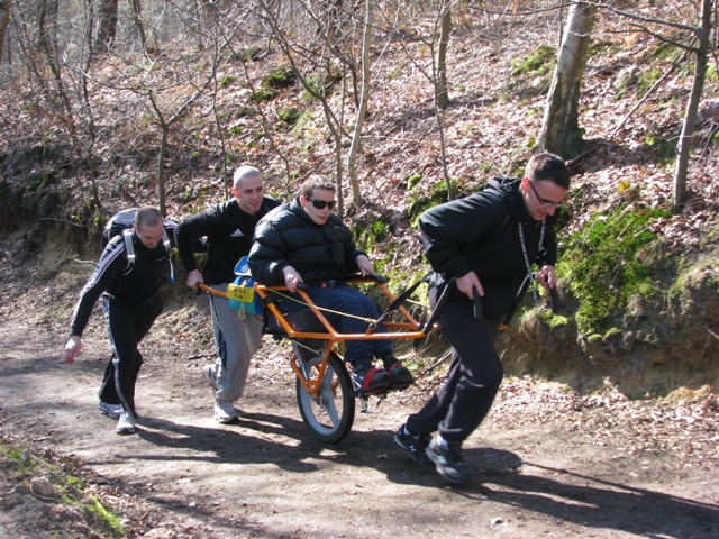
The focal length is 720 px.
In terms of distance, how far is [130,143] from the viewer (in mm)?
14266

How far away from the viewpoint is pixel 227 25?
11.1 m

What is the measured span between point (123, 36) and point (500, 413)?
20.0 metres

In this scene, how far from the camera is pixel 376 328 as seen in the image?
17.7 ft

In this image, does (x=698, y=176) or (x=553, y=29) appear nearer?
(x=698, y=176)

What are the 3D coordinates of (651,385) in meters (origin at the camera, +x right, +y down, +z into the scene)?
(2.49, 0.99, 6.18)

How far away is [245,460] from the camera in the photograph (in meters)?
5.70

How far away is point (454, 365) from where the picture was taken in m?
5.16

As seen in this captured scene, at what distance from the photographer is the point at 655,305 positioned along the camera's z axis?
638cm

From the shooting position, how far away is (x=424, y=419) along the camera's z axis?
17.1ft

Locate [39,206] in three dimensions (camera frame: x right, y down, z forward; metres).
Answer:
(-6.37, -1.27, 14.43)

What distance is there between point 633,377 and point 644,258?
1.13m

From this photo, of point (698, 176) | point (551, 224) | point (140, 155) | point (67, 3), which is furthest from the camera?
point (67, 3)

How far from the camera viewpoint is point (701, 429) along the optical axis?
216 inches

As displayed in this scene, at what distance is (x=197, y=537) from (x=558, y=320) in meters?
4.02

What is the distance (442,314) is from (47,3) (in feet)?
48.3

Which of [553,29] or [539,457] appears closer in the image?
[539,457]

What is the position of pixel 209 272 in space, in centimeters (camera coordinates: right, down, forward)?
(-144, 3, 695)

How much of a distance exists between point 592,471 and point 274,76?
1162 centimetres

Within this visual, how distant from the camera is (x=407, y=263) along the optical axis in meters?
8.73

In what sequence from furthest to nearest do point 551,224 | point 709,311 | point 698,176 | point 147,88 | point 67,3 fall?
point 67,3 > point 147,88 > point 698,176 > point 709,311 > point 551,224

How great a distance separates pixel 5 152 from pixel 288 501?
14.3 metres

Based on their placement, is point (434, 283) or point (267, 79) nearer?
point (434, 283)
